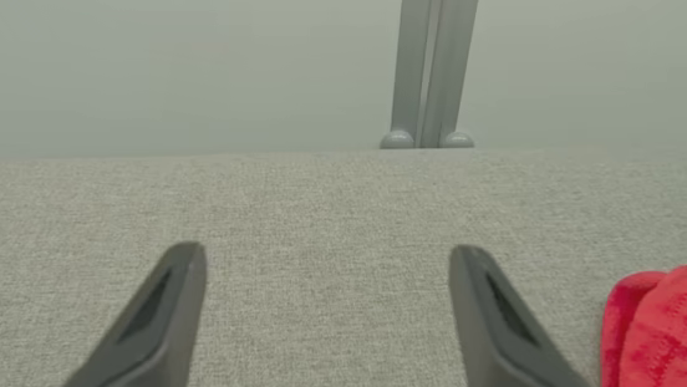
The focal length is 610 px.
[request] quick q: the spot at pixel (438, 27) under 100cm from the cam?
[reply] yes
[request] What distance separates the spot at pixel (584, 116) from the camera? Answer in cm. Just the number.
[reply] 72.8
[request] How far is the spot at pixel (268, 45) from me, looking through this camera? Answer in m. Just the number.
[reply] 0.648
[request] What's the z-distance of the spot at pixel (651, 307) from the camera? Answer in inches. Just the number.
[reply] 8.8
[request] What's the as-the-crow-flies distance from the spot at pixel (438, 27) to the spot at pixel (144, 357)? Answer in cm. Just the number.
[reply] 63.2
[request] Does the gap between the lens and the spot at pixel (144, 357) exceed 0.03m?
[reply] yes
